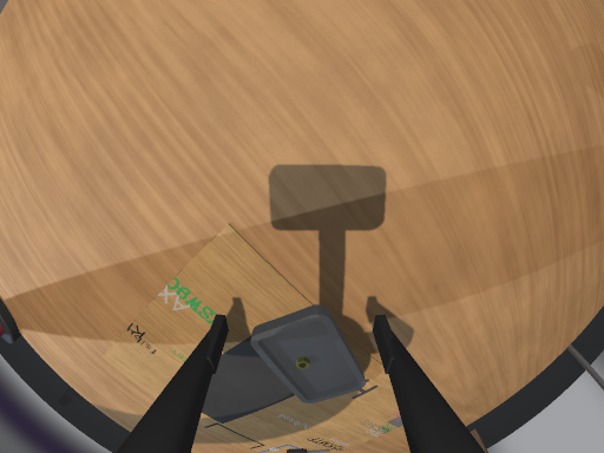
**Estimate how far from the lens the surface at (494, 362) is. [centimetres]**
21.4

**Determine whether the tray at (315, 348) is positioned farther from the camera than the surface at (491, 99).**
Yep

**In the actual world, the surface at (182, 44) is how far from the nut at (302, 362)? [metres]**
0.234

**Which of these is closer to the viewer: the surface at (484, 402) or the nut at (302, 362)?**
nut at (302, 362)

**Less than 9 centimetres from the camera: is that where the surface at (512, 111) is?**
Nope

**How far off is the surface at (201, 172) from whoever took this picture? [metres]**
0.143

